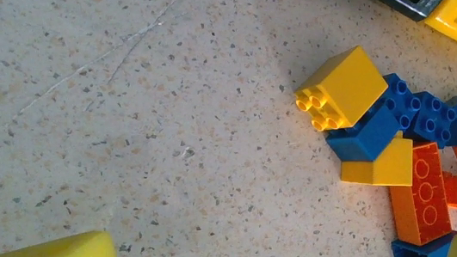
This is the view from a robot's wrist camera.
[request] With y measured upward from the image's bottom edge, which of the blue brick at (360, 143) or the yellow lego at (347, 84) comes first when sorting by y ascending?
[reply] the blue brick
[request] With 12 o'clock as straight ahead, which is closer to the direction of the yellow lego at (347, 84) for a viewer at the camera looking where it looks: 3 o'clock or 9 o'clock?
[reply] 3 o'clock
